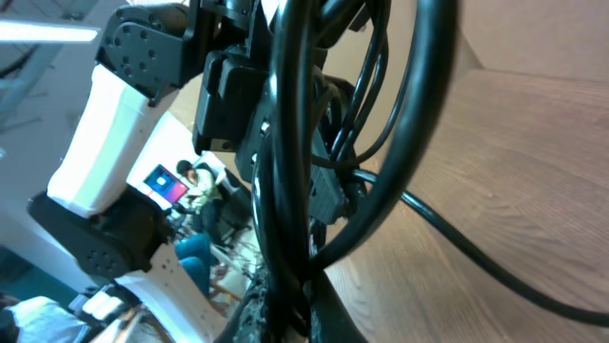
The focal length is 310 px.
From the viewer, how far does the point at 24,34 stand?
258.9 centimetres

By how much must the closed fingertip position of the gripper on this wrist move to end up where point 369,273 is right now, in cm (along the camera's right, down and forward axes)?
(12.9, 16.4, 49.8)

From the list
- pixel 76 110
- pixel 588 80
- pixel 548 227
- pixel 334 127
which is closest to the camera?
pixel 334 127

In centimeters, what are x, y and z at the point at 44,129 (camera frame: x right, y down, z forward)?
(-303.1, -47.8, 359.6)

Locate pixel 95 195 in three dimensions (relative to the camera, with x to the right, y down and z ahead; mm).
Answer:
(-222, 28, 329)

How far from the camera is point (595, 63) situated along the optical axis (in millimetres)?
504

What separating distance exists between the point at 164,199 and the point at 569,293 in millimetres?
2875

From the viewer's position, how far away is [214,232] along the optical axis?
10.997ft

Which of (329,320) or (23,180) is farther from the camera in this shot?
(23,180)

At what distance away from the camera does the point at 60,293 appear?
3732 millimetres

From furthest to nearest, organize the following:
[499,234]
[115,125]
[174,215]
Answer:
[174,215] → [499,234] → [115,125]

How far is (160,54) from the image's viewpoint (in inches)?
8.97

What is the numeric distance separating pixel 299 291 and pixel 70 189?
34.2cm

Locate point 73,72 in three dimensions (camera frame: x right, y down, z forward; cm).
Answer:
(-257.3, -109.0, 344.8)

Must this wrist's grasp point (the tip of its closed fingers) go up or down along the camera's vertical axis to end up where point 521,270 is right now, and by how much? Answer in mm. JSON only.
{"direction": "down", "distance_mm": 94}

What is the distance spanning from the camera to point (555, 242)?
0.389m

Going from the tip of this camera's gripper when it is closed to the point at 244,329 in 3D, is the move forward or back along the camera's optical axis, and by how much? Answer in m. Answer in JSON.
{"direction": "back", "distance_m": 0.035}

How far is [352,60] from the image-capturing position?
88.0 cm

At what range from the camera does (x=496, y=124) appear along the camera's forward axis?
2.090ft

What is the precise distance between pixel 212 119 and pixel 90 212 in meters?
0.258

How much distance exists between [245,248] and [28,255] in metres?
2.955

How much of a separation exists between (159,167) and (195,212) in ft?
2.182

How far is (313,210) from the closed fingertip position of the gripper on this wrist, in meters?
0.060

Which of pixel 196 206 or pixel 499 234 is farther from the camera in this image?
pixel 196 206

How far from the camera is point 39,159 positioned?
3.687 m

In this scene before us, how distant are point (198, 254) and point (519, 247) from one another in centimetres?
205.4

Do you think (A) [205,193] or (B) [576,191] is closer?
(B) [576,191]
